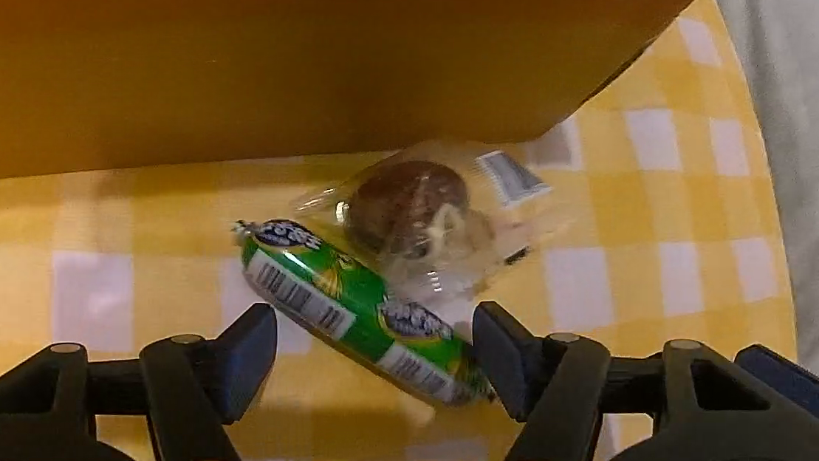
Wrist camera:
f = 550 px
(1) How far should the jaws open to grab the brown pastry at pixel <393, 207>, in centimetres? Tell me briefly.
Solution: Close to 3.3 cm.
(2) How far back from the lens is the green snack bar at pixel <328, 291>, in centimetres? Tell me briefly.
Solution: Looks like 15.3 cm.
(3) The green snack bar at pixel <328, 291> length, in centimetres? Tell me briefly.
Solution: It comes to about 9.2 cm.
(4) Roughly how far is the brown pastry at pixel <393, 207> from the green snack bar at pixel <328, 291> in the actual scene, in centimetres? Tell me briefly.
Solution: Close to 3.0 cm.
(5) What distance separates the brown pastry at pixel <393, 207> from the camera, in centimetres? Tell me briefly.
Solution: It's 15.6 cm away.
